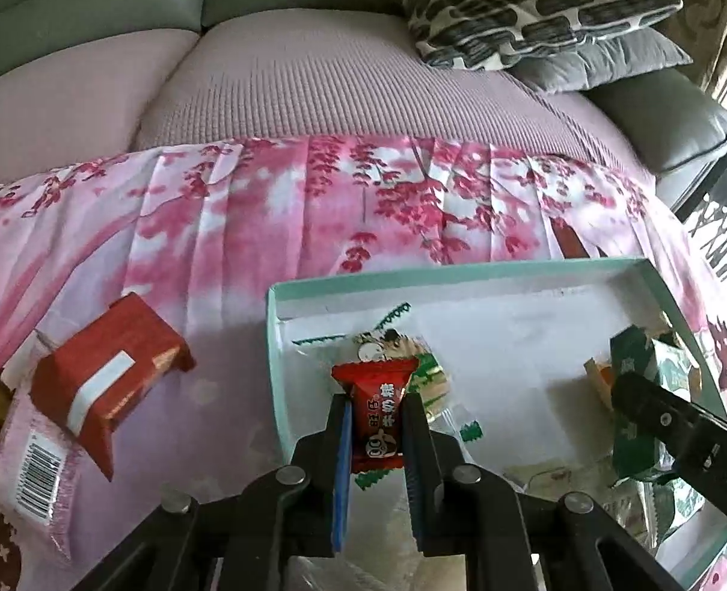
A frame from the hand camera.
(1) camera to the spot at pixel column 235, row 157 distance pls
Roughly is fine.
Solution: About 26 cm
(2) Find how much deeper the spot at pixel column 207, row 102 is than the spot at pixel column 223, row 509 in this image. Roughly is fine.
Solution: About 26 cm
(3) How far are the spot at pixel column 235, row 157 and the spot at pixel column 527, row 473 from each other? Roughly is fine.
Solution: About 29 cm
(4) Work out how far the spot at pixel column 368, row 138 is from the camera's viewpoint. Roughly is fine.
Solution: About 30 cm
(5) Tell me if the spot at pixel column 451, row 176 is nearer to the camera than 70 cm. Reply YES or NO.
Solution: YES
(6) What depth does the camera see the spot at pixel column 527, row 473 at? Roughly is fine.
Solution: About 15 cm
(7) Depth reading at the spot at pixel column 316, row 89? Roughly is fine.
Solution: About 34 cm
